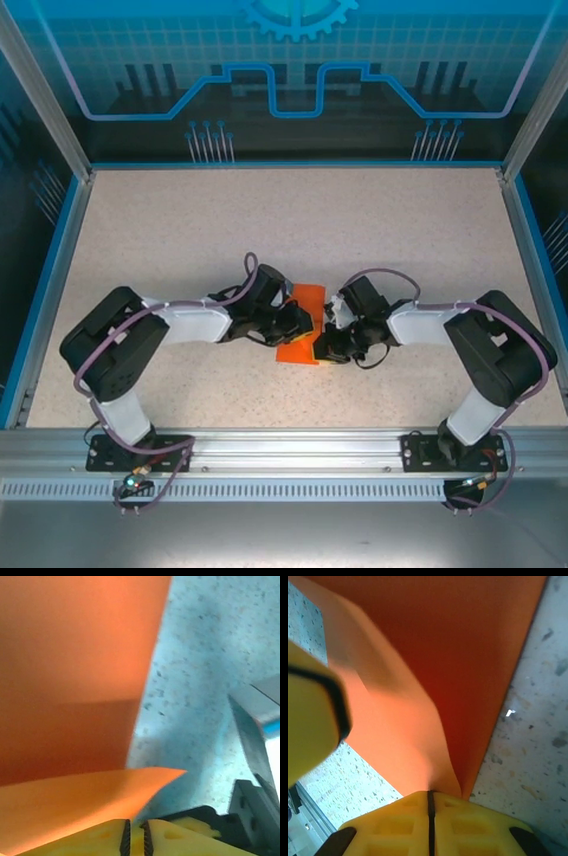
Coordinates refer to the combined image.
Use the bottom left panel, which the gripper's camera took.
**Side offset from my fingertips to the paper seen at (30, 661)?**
3.0 centimeters left

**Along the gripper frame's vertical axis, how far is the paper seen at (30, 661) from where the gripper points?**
5.3 centimeters up

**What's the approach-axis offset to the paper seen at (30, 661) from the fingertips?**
1.2 centimeters

